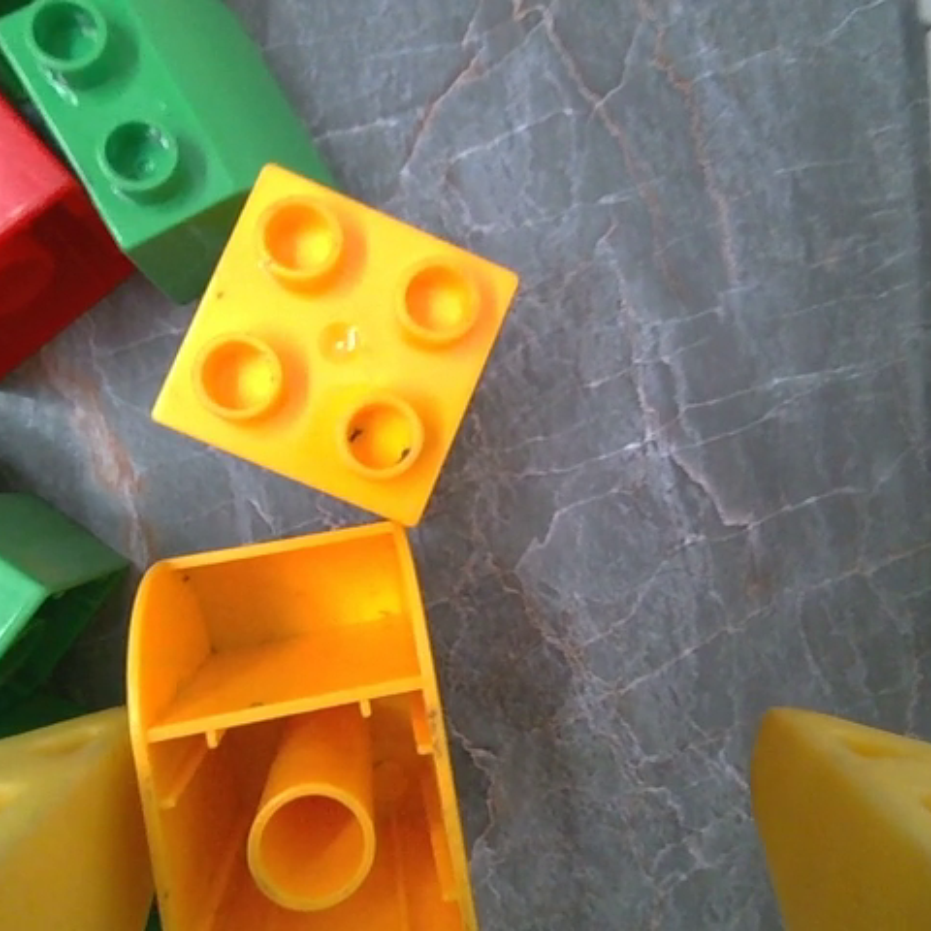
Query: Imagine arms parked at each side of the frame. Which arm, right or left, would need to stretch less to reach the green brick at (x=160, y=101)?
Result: Left
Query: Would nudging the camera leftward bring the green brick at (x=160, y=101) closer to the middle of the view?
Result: Yes
